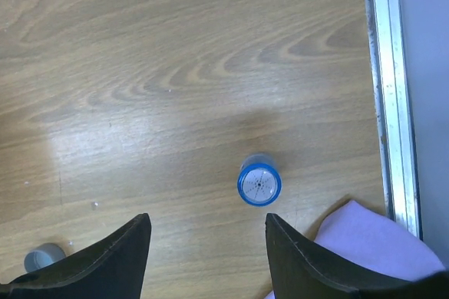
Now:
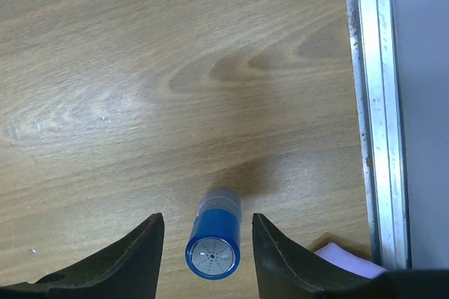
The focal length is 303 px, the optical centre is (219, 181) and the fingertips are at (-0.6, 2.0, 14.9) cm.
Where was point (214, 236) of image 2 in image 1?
[261, 168]
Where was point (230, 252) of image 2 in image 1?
[273, 181]
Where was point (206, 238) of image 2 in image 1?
[255, 169]
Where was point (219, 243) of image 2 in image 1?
[265, 174]
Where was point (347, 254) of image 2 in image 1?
[365, 210]
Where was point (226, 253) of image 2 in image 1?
[270, 182]
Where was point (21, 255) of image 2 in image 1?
[84, 208]
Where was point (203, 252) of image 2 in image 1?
[252, 181]
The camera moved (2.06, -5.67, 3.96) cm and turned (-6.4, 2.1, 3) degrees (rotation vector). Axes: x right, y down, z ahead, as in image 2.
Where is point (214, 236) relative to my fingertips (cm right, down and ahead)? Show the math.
Same point in image 1: (261, 168)
Lens distortion: small
Without the rotation = (261, 168) rotated by (6.4, -2.1, -3) degrees = (249, 132)
Shift in y = 132 − 236 = -104 px
Pixels from centre = 132 − 181 = -49 px
Depth = (focal length × move down − pixels from centre × move ahead) / shift = (303 × (-5.67) − (-49) × 3.96) / (-104) = (-1718.01 − (-194.04)) / (-104) = -1523.97 / (-104) = 14.7 cm
Right of the camera = (x − centre x) × depth / focal length = (214 − 219) × 14.7 / 303 = -0.2 cm
Down from the camera = (y − centre y) × depth / focal length = (236 − 181) × 14.7 / 303 = 2.7 cm
From the fingertips = (right, down, depth) − fingertips = (-0.2, 2.7, 14.7) − (-0.6, 2.0, 14.9) = (0.4, 0.7, -0.2) cm
Between the fingers? yes
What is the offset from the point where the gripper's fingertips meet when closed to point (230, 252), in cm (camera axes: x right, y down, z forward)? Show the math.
Same point in image 1: (273, 181)
Lens distortion: small
Without the rotation = (273, 181) rotated by (6.4, -2.1, -3) degrees = (261, 145)
Shift in y = 145 − 252 = -107 px
Pixels from centre = 145 − 181 = -36 px
Depth = (focal length × move down − pixels from centre × move ahead) / shift = (303 × (-5.67) − (-36) × 3.96) / (-107) = (-1718.01 − (-142.56)) / (-107) = -1575.45 / (-107) = 14.7 cm
Right of the camera = (x − centre x) × depth / focal length = (230 − 219) × 14.7 / 303 = 0.5 cm
Down from the camera = (y − centre y) × depth / focal length = (252 − 181) × 14.7 / 303 = 3.4 cm
From the fingertips = (right, down, depth) − fingertips = (0.5, 3.4, 14.7) − (-0.6, 2.0, 14.9) = (1.1, 1.4, -0.2) cm
Between the fingers? yes
